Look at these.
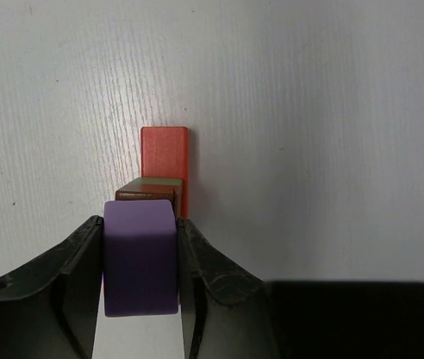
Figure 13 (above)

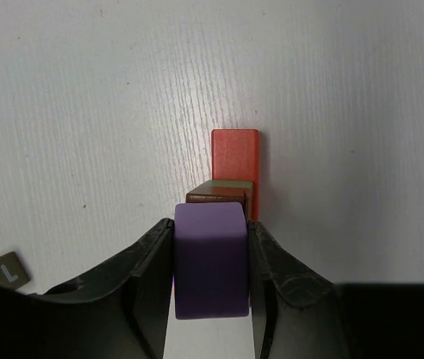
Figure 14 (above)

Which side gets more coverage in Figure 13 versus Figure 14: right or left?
Right.

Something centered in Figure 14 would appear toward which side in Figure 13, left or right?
Left.

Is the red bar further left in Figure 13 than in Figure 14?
Yes.

